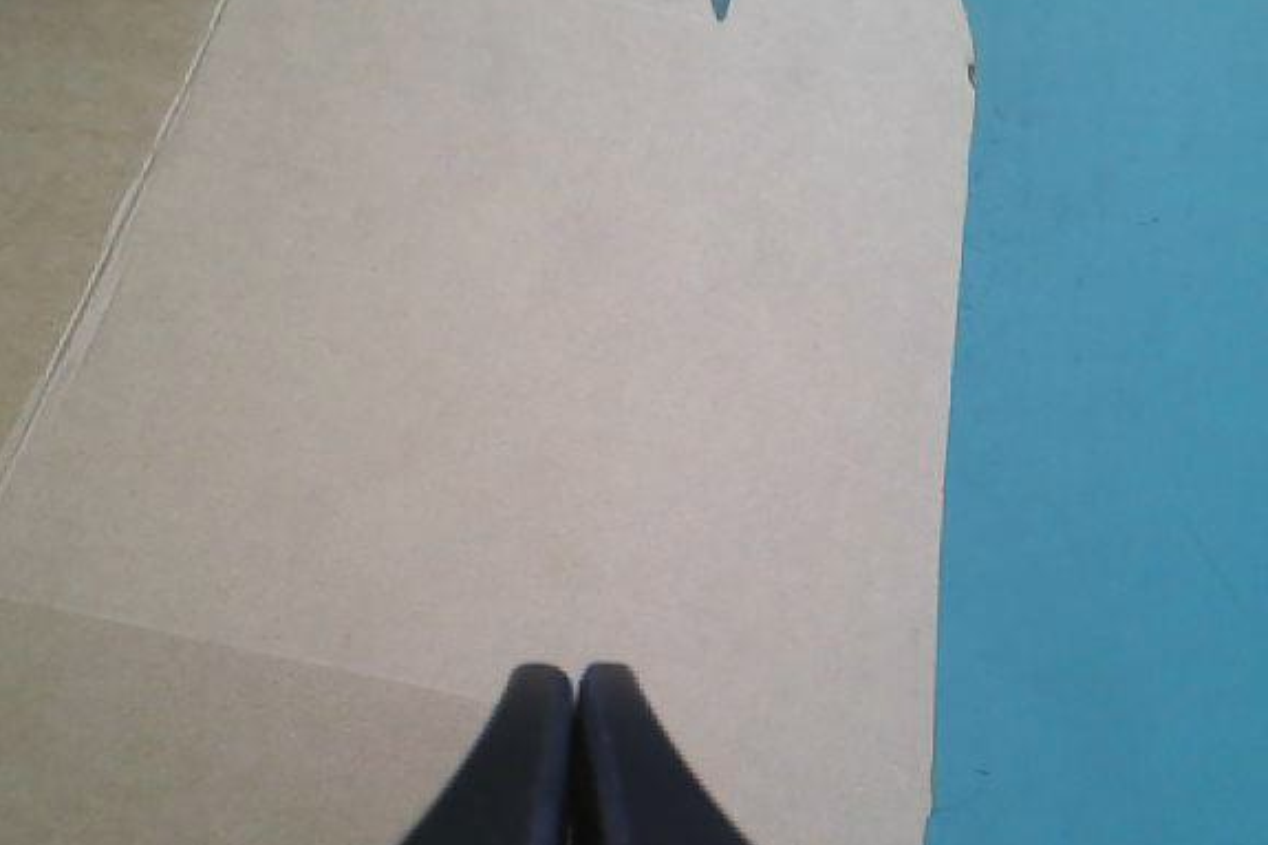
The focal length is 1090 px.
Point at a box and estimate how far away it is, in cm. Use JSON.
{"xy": [521, 309], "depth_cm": 36.8}
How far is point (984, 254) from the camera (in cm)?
38.6
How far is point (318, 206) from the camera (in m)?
0.381
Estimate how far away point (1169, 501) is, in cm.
34.8
